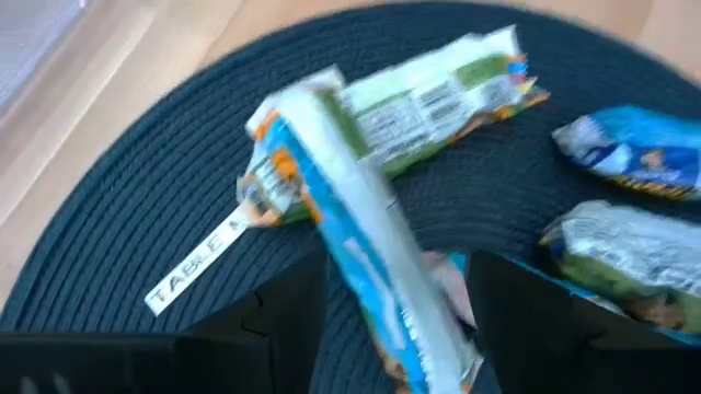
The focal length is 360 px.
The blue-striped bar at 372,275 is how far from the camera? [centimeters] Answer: 11.9 cm.
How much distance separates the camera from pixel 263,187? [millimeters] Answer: 134 mm.
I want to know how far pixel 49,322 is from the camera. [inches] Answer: 5.5 in.
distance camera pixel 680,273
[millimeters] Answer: 132 mm.
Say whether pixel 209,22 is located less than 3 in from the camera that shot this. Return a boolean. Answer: False
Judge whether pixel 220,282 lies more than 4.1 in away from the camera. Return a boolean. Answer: True
